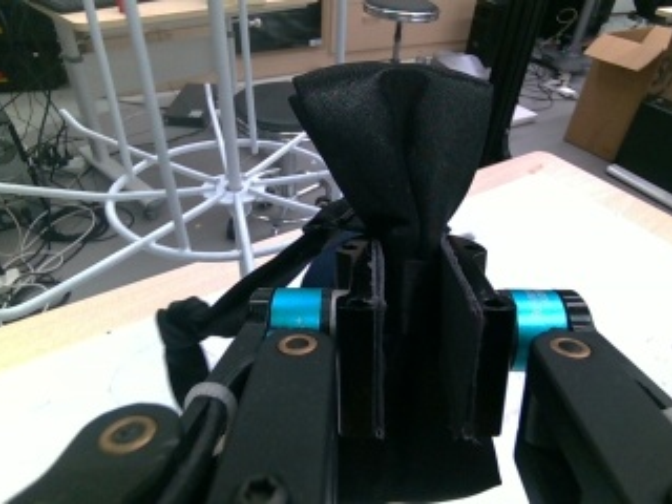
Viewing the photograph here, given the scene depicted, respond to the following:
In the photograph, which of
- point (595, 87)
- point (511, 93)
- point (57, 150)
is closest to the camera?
point (511, 93)

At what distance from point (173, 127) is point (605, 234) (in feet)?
6.610

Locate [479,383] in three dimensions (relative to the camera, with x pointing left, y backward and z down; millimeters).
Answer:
(-25, -76, 22)

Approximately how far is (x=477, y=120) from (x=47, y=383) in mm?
385

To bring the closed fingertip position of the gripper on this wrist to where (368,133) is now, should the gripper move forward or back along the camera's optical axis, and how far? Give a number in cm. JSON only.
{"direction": "back", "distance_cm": 2.3}

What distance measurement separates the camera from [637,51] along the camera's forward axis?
1871mm

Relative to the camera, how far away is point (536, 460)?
2.72 inches

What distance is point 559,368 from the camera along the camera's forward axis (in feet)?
0.204

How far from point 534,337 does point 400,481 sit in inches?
1.65

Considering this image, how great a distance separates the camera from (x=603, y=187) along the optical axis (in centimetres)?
67.8

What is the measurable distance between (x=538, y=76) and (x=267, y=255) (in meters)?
3.246

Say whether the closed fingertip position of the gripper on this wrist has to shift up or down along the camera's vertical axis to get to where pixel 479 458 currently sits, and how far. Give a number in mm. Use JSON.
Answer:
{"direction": "down", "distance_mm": 35}

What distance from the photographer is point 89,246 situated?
1.471m

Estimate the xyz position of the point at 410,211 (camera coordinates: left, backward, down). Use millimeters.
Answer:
(-15, -93, -8)

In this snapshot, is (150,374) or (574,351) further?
(150,374)

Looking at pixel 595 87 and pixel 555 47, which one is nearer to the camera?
pixel 595 87

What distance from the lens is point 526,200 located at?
602 millimetres

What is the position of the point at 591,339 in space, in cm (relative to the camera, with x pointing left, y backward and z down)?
(-4.0, -6.8, 1.4)

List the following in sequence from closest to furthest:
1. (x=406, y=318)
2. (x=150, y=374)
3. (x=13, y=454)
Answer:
(x=406, y=318), (x=13, y=454), (x=150, y=374)

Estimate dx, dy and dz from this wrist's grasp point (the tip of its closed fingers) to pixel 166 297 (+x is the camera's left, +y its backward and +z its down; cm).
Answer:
(18.1, -34.2, 3.7)

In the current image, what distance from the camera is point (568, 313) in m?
0.075

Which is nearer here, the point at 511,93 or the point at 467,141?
the point at 467,141

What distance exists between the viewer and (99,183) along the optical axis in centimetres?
173.4

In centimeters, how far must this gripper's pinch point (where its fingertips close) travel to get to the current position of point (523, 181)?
59.8

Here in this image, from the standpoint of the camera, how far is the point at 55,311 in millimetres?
438

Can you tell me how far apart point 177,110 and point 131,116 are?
0.226 meters
